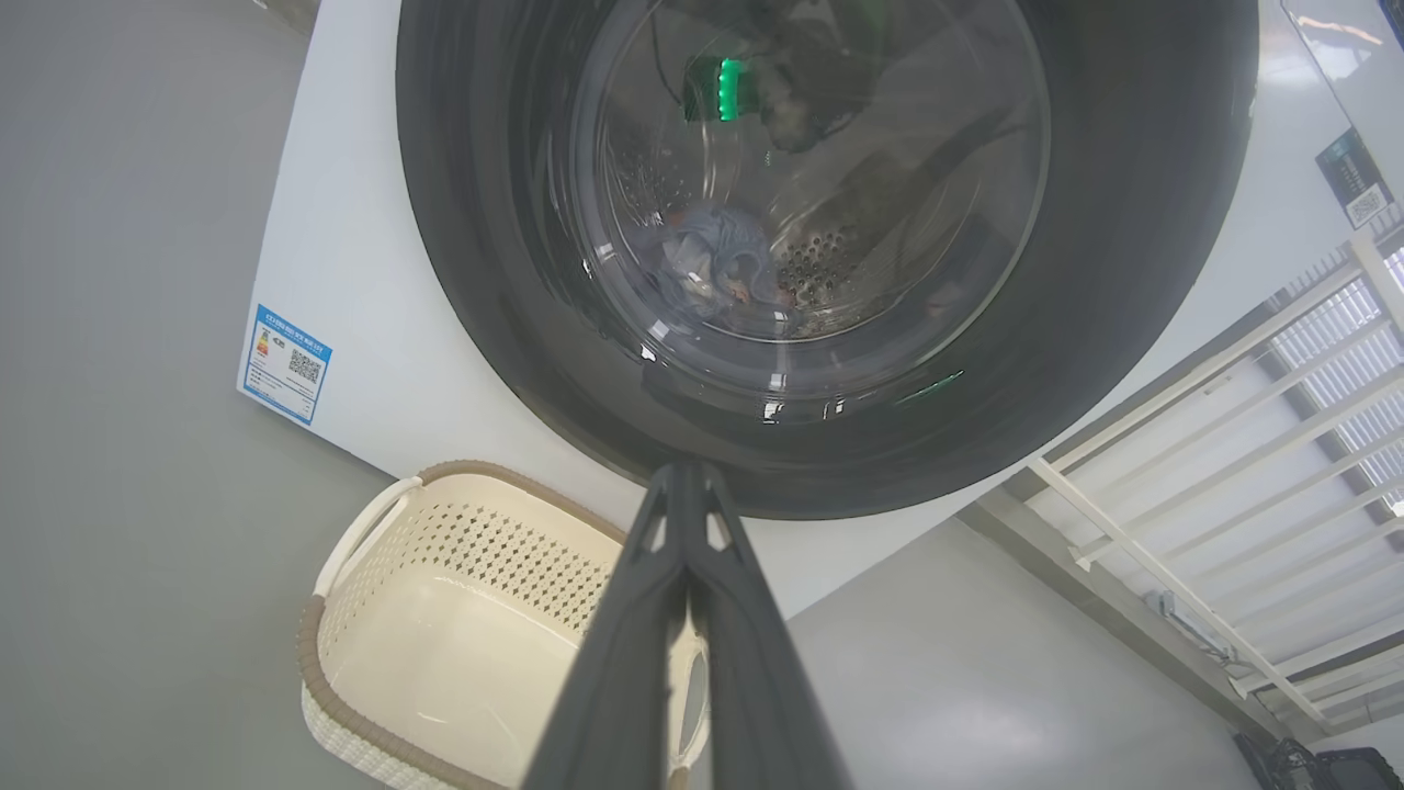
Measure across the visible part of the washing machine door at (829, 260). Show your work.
True span ≈ 48.0 cm
Edges: (430, 260), (1206, 260)
Span in the image = 1206 - 430 = 776 px
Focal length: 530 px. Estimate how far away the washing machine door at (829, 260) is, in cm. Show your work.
Distance = focal length * true span / span in the image = 530 * 48.0 / 776 = 32.8 cm
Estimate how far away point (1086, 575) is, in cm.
169.2
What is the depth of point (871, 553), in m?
0.524
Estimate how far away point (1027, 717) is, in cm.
104.9
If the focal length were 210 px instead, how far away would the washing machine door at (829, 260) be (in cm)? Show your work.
Distance = focal length * true span / span in the image = 210 * 48.0 / 776 = 13.0 cm
